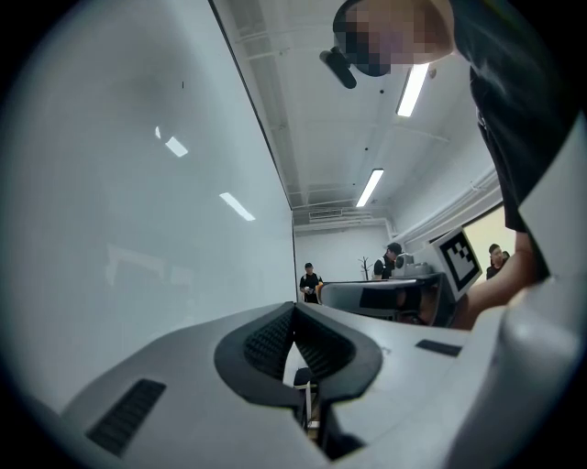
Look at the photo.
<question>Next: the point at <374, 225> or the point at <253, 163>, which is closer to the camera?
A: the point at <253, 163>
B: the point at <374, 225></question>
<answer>A: the point at <253, 163></answer>
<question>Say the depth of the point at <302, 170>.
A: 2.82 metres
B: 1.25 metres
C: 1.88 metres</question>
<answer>A: 2.82 metres</answer>
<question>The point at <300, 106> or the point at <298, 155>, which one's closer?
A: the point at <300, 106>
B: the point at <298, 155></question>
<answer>A: the point at <300, 106></answer>
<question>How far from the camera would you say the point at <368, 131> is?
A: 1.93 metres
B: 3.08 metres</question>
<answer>A: 1.93 metres</answer>
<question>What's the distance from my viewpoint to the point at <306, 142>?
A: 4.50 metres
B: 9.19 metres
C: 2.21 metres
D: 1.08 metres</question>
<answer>C: 2.21 metres</answer>
